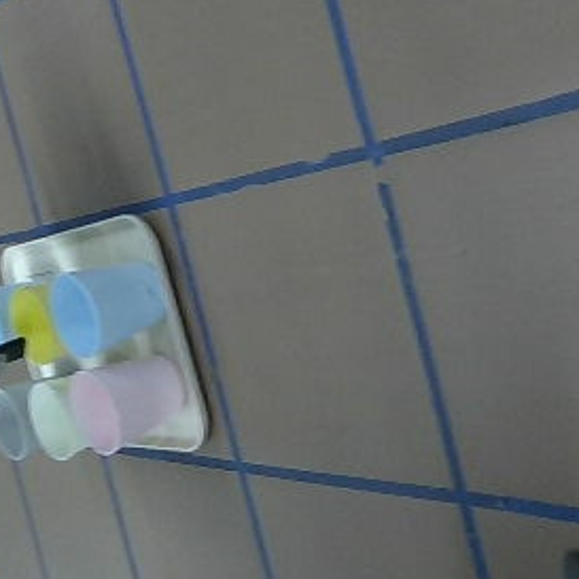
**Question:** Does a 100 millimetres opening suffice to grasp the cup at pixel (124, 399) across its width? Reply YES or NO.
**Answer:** YES

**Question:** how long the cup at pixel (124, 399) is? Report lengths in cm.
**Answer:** roughly 10.2 centimetres

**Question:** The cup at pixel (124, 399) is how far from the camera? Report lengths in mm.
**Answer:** roughly 842 millimetres

